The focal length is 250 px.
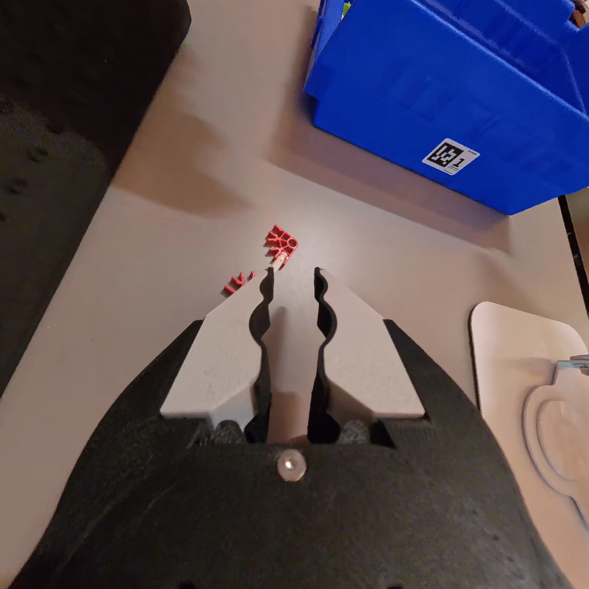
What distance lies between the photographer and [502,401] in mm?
212

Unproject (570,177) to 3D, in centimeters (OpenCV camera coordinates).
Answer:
(26.1, -11.0, 23.4)

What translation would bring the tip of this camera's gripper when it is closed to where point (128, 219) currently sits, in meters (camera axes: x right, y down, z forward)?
(-0.107, -0.033, 0.006)

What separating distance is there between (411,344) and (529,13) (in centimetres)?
43.8

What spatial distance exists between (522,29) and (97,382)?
531 mm

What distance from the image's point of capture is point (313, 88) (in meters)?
0.199

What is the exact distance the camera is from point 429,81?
0.180m

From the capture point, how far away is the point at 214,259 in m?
0.170

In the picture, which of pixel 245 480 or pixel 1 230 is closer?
pixel 245 480

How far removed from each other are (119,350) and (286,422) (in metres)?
0.106

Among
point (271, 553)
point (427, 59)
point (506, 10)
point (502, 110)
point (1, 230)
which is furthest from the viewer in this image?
point (506, 10)

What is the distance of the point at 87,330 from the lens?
135mm

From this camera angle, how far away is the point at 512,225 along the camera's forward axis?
0.980ft

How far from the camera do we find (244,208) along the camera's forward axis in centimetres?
18.8

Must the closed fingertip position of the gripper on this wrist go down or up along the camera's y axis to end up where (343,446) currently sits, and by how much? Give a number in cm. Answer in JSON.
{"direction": "down", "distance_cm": 4.7}

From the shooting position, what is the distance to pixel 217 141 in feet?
0.644

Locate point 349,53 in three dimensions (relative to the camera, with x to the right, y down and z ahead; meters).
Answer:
(0.038, -0.168, 0.172)

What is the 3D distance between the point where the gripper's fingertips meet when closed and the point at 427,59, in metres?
0.171

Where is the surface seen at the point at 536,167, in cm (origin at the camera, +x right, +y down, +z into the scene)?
(22.5, -11.8, 22.9)

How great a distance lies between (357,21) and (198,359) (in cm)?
21.8

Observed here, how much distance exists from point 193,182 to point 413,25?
171 mm

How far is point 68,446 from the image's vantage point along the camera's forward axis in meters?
0.120

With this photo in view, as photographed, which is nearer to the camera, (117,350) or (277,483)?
(277,483)

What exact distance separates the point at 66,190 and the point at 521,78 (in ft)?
0.968

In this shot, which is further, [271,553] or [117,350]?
[117,350]

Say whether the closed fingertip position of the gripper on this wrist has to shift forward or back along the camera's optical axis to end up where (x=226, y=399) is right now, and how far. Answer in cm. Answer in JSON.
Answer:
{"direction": "back", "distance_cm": 8.7}

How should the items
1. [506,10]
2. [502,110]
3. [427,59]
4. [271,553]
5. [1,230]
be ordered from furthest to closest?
[506,10]
[502,110]
[427,59]
[1,230]
[271,553]
